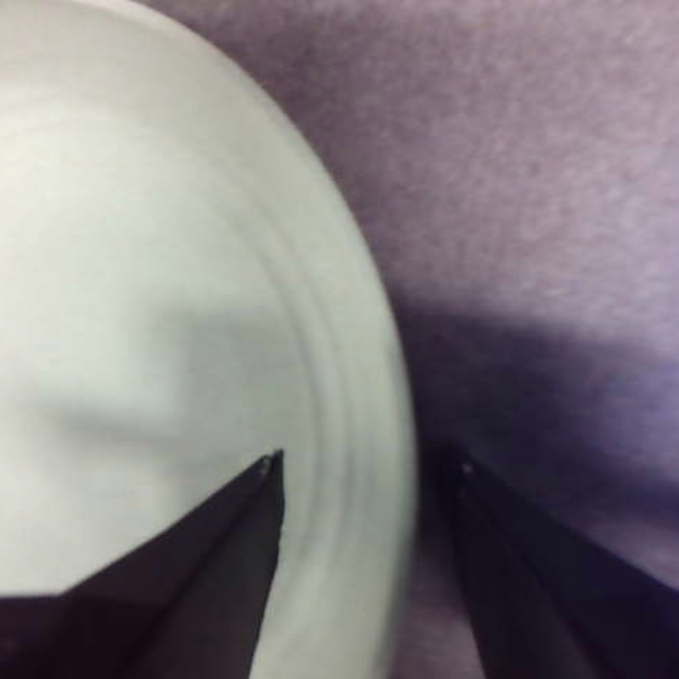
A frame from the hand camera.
Prompt: left or right for the cream plate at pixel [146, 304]
a) left b) right
Response: a

Prompt: wrist cam: the cream plate above or below the jaws' center line, how far
a) up by 2.9cm b) down by 2.9cm
Response: a

Prompt: Along the direction of approach, how far does the cream plate lie ahead of the tips? I need it in cm.
Response: 2.2cm

